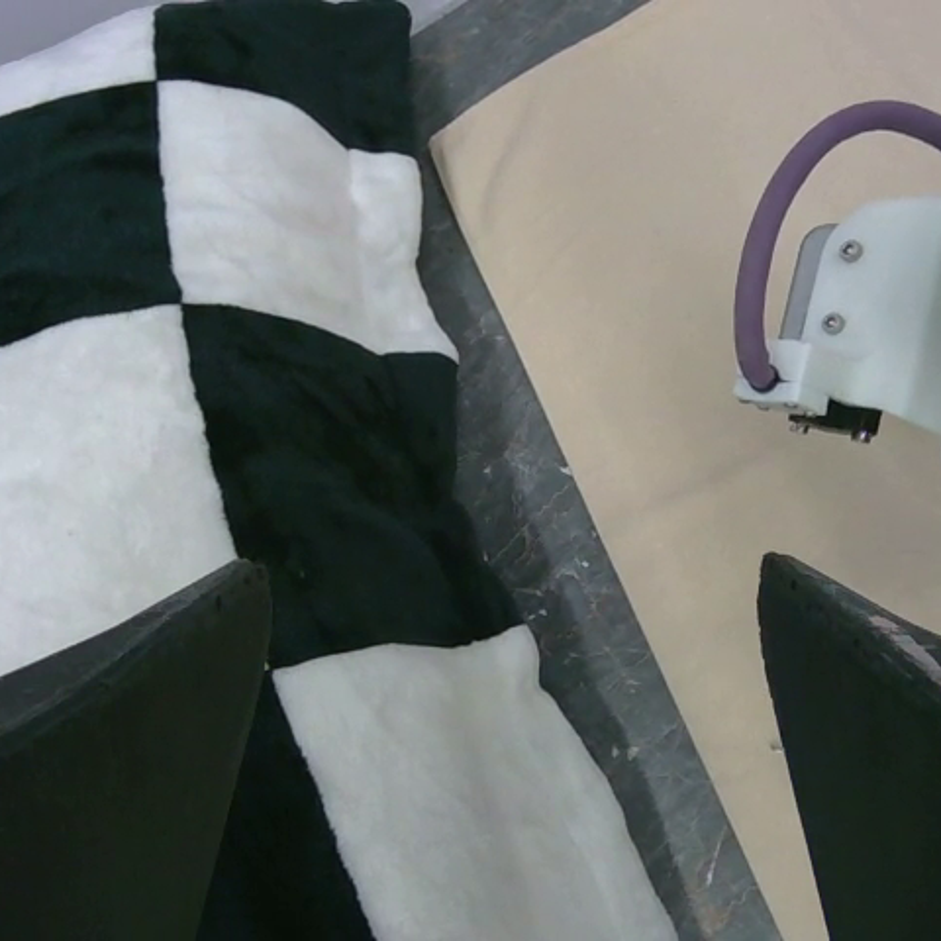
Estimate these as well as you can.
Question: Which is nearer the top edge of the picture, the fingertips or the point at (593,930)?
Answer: the fingertips

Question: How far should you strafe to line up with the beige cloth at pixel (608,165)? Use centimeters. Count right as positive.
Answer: 5.4

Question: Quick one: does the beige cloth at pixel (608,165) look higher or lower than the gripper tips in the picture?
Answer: higher

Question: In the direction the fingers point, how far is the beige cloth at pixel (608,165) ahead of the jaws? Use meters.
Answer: 0.363

